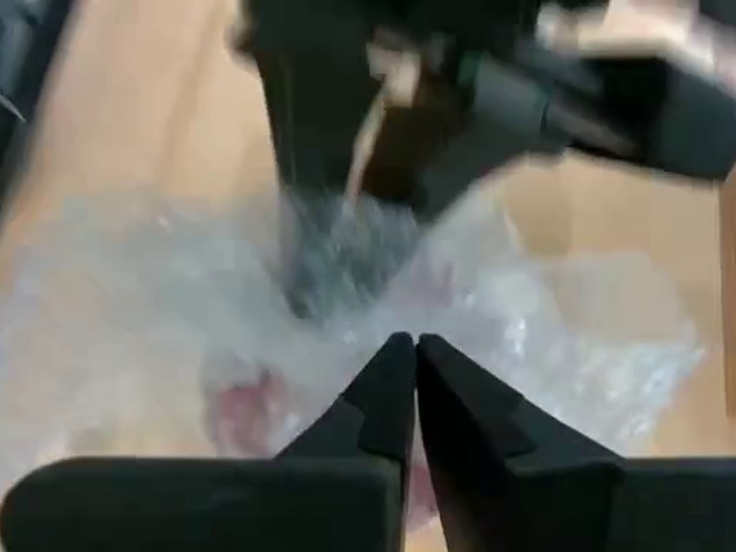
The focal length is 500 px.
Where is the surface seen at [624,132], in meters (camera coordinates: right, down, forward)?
(0.063, -0.035, 0.120)

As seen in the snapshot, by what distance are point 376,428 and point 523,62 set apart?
0.09 metres

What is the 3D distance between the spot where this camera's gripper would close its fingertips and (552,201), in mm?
197

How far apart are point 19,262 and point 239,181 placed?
0.351 feet

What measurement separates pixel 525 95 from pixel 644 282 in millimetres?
197

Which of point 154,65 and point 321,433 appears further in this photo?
point 154,65

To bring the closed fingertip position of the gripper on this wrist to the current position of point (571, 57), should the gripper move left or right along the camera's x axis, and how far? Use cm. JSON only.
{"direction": "right", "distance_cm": 3.7}

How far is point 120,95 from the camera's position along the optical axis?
0.26m

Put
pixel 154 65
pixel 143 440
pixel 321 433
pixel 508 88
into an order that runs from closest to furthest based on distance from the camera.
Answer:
pixel 321 433, pixel 508 88, pixel 143 440, pixel 154 65

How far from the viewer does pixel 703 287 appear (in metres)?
0.27

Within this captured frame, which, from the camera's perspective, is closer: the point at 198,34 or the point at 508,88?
the point at 508,88

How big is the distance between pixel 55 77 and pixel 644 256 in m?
0.33

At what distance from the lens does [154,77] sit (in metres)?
0.26

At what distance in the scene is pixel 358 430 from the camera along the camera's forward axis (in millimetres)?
65

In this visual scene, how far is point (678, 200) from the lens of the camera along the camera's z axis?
0.28 meters

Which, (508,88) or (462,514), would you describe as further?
(508,88)

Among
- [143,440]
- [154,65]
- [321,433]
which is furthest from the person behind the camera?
[154,65]

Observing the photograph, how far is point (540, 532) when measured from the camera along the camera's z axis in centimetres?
4.6

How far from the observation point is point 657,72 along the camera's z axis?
0.376ft

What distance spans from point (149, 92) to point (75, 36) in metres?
0.05

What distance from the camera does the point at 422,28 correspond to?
0.363 ft

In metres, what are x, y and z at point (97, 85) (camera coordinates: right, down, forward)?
(-0.140, -0.099, 0.259)

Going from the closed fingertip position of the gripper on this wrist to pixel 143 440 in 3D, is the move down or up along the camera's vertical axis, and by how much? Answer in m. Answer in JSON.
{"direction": "down", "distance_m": 0.045}

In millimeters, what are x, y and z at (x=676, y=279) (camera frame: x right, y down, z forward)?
(172, 2, 270)

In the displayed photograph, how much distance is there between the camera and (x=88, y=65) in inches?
10.28

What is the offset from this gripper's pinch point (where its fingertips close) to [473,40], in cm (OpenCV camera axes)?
(1.1, -7.3, 0.5)

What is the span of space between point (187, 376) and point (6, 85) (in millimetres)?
174
